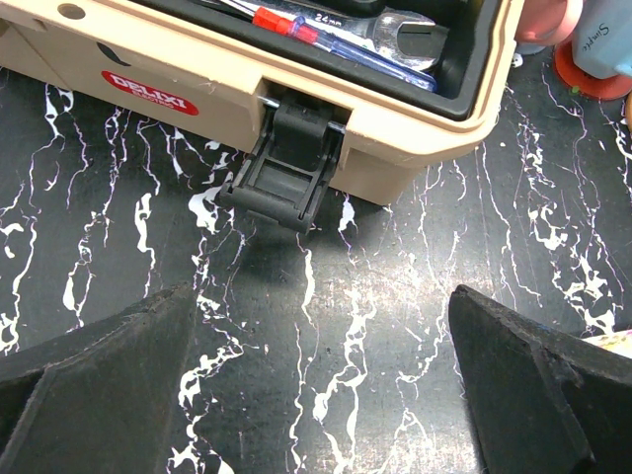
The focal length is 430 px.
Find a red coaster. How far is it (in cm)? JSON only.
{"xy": [607, 89], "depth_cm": 42.9}
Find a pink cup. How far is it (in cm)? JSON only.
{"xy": [540, 24], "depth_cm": 37.5}
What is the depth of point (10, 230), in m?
0.358
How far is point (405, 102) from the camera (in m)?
0.220
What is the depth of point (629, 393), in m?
0.062
